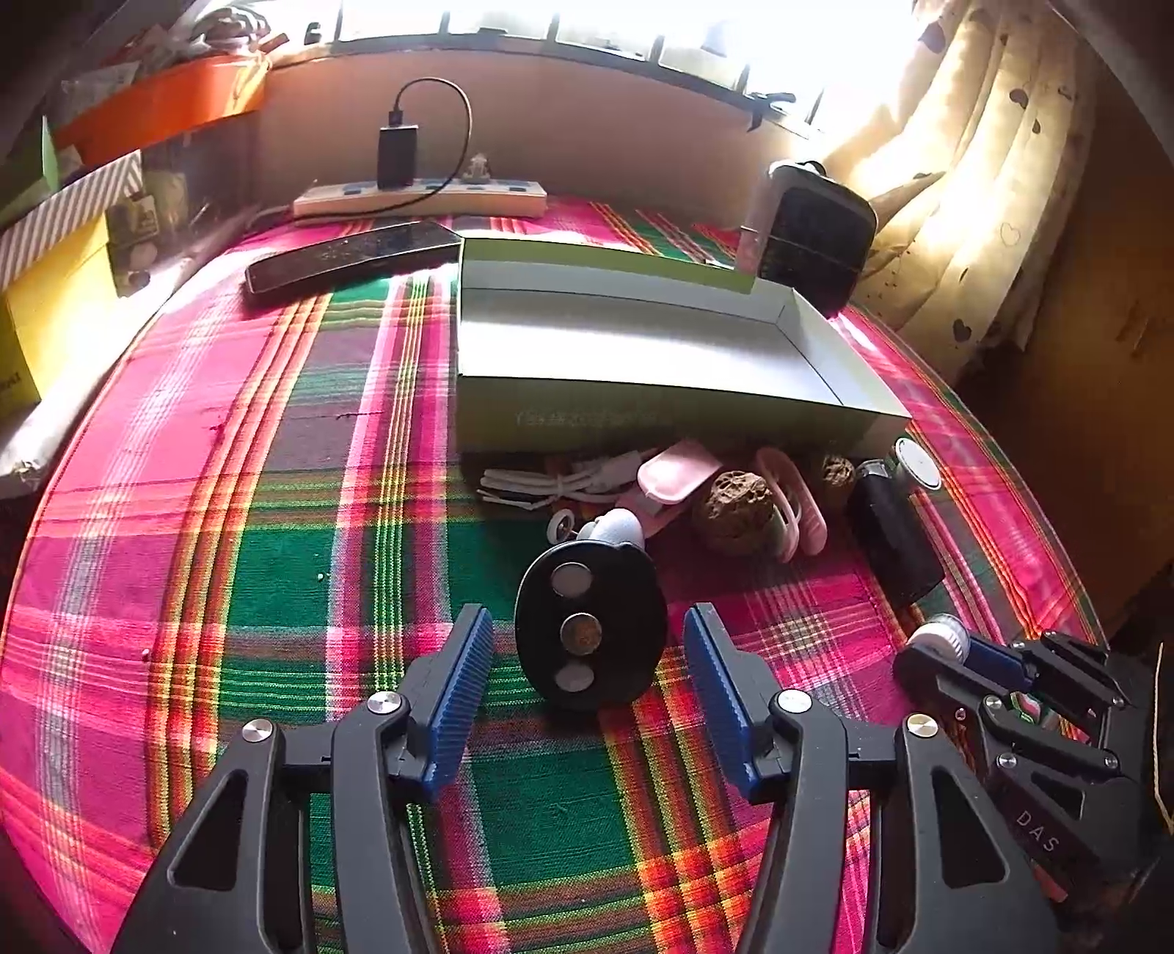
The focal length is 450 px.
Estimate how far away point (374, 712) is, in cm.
7.2
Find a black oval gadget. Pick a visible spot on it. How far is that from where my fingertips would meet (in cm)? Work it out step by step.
Where the fingertips would meet: pixel (587, 616), depth ≈ 13.1 cm
Black oval gadget: pixel (588, 635), depth ≈ 10.6 cm
Forward = object depth - fingertip depth = 10.6 - 13.1 = -2.5 cm
Right of the fingertips ≈ 0.0 cm
Down from the fingertips ≈ -0.2 cm
Distance = √(forward² + right² + down²) = √((-2.5)² + 0.0² + (-0.2)²) = 2.5 cm
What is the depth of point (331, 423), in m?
0.163
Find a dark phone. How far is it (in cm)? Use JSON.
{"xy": [353, 254], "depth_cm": 24.7}
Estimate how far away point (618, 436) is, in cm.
17.3
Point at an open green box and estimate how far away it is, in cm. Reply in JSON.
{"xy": [661, 412], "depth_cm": 16.7}
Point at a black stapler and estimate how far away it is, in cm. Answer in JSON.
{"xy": [896, 540], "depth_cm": 16.0}
